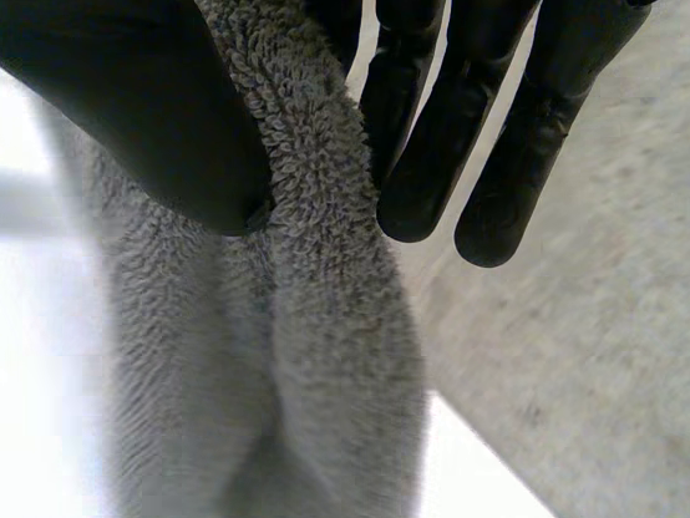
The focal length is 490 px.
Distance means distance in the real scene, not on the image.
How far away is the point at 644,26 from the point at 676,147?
0.450ft

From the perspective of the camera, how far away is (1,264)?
1.369 ft

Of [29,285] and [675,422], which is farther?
[675,422]

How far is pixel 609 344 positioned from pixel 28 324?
1.866 feet

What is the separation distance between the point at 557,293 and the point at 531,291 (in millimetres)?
30

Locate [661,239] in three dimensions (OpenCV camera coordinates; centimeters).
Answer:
(33.2, -2.0, 51.5)

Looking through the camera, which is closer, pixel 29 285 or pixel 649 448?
pixel 29 285

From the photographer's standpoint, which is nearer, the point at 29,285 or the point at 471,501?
the point at 29,285

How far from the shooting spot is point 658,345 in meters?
0.52

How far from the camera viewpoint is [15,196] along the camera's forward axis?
1.602ft

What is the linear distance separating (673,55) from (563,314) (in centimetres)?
29.7

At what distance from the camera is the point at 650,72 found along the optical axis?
1.704 ft

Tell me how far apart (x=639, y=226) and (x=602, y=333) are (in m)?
0.12

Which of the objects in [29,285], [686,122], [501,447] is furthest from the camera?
[501,447]

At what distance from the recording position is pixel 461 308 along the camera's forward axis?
64.4 cm

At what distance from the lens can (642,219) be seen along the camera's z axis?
0.53m

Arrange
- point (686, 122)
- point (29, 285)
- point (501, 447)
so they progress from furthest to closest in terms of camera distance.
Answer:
point (501, 447) > point (686, 122) > point (29, 285)

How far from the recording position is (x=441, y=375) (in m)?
0.66

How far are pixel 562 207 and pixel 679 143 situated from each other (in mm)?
128

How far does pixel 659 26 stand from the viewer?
51.5 cm

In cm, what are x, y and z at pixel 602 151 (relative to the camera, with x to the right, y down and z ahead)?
(28.7, -12.0, 54.8)

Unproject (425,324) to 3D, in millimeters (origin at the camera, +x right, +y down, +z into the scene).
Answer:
(110, 89, 676)

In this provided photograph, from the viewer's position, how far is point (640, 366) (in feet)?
1.73
